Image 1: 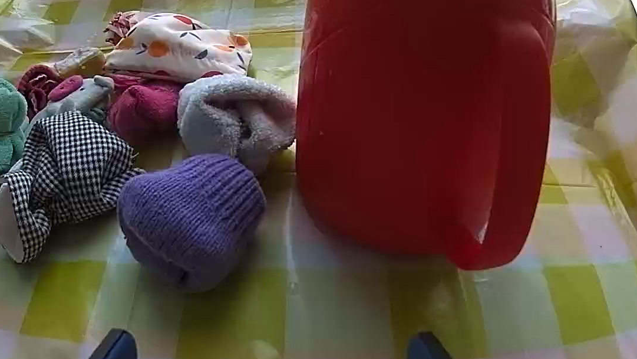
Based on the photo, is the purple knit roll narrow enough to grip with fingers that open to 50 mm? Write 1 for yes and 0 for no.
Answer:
0
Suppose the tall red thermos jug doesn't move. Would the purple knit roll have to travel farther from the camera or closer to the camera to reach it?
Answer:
closer
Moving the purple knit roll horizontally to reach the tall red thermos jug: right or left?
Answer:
right
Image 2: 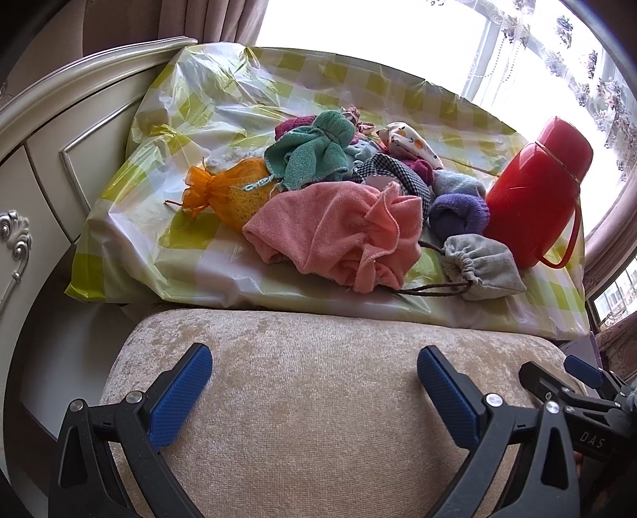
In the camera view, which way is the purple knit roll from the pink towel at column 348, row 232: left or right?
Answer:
right
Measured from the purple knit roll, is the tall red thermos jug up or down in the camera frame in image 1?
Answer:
up
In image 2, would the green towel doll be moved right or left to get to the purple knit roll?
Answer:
right
